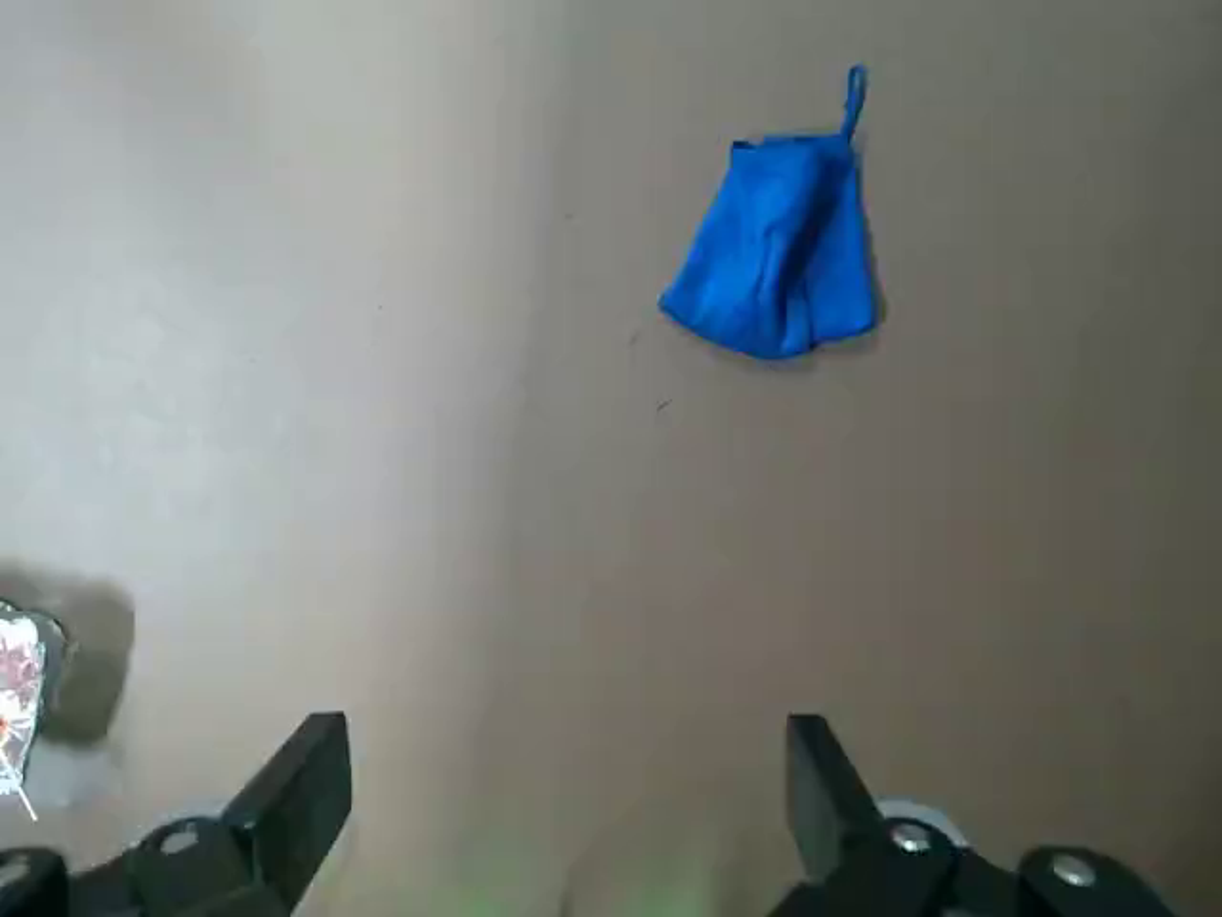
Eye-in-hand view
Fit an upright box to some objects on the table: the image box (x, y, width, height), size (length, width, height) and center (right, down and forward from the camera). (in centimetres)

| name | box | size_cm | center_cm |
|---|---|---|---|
| blue cloth pouch | [661, 65, 215, 294] | [19.0, 15.4, 2.6] | [11.2, -16.8, 52.7] |

